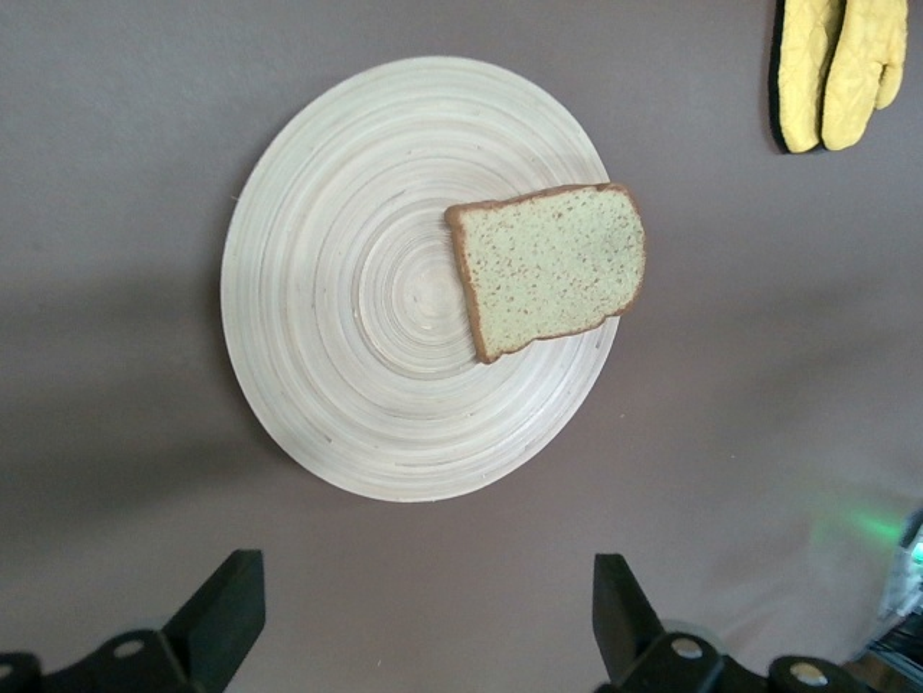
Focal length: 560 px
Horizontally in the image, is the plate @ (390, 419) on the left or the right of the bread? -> Left.
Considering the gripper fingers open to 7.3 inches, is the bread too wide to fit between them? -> No.
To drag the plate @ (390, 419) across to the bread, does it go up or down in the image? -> Up.
